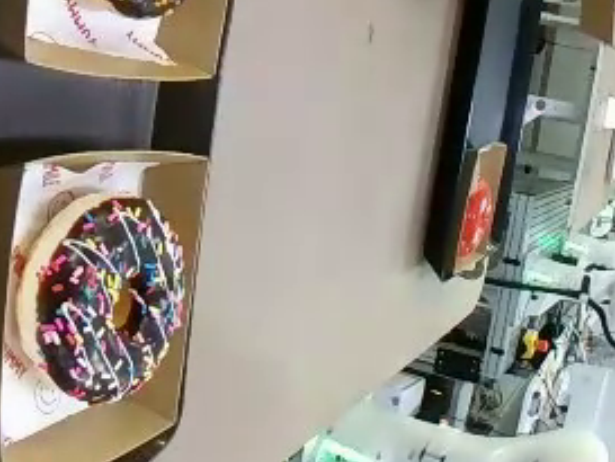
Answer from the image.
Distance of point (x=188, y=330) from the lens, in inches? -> approximately 16.3 inches
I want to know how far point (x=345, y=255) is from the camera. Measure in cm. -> approximately 68.4 centimetres
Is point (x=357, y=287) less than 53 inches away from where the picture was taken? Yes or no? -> yes
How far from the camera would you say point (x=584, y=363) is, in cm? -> approximately 294.1 centimetres
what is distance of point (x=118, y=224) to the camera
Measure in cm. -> approximately 34.1 centimetres
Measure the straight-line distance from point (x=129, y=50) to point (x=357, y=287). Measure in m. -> approximately 0.401 metres
